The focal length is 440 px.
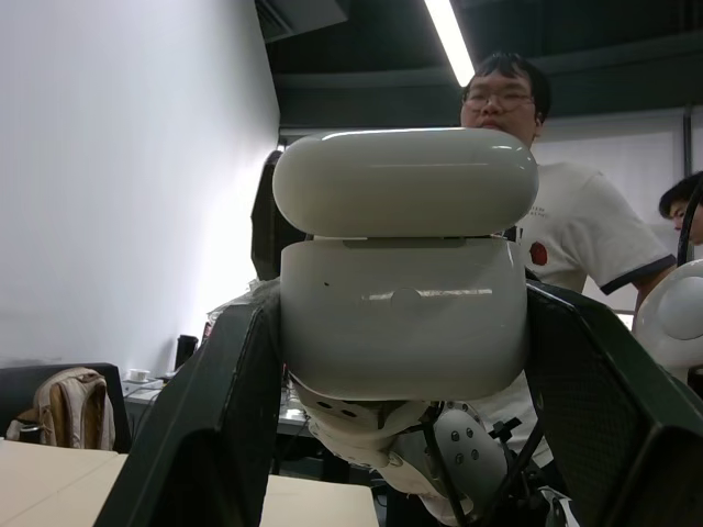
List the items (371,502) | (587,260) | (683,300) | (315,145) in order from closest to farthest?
(315,145)
(683,300)
(371,502)
(587,260)

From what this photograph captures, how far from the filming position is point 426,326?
86 mm

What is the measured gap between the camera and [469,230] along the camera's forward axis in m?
0.09

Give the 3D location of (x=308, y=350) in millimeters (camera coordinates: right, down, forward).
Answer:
(-8, 17, 89)

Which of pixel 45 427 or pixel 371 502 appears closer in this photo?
pixel 371 502

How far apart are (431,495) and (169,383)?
235 mm

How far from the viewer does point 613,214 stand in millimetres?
876

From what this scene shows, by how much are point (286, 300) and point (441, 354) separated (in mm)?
34

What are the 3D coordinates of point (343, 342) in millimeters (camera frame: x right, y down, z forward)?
(-1, 15, 87)

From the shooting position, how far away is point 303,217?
8.8 cm

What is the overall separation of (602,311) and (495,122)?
0.94m

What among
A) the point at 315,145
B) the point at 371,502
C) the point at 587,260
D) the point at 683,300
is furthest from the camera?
the point at 587,260

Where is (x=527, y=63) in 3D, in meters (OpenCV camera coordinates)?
(0.392, -0.442, 0.920)

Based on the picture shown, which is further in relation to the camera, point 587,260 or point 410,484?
point 587,260

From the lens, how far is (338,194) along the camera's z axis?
0.08 meters

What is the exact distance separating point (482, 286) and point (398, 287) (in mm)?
17

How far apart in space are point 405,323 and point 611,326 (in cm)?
3.6

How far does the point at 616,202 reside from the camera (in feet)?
2.89

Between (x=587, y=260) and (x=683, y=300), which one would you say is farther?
(x=587, y=260)

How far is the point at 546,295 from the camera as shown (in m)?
0.09

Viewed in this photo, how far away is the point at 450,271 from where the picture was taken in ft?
0.29

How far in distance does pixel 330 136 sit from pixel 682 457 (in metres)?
0.08

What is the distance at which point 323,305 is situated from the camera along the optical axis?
8.9cm
